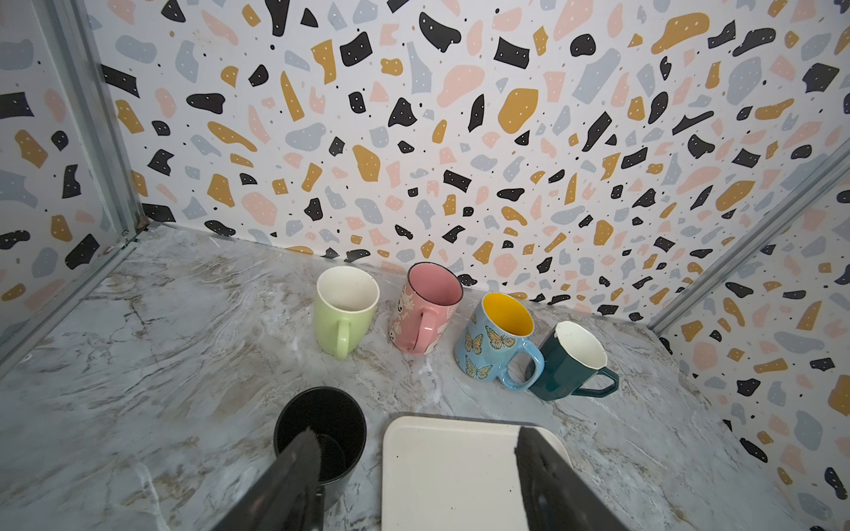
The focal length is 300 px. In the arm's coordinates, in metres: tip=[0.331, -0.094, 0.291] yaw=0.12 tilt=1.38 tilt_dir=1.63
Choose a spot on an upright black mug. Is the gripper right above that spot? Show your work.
Upright black mug: at (322, 423)
Going straight down, the gripper lands: below the picture
Gap right in the picture ≈ -0.032 m
Gap up in the picture ≈ 0.127 m
Picture right, in the arm's axes = (cos(yaw), sin(yaw)) = (cos(0.12), sin(0.12)) = (0.993, 0.120)
Picture up, in the arm's axes = (-sin(yaw), cos(yaw)) = (-0.120, 0.993)
Move = gap right × picture right + gap up × picture up = -0.032 × (0.993, 0.120) + 0.127 × (-0.120, 0.993) = (-0.047, 0.122) m
Goal = tip + move = (0.331, -0.094) + (-0.047, 0.122) = (0.284, 0.028) m
Distance to move = √((-0.047)² + 0.122²) = 0.131 m
Lined up (within 0.02 m)? 0.131 ≥ 0.02, so no
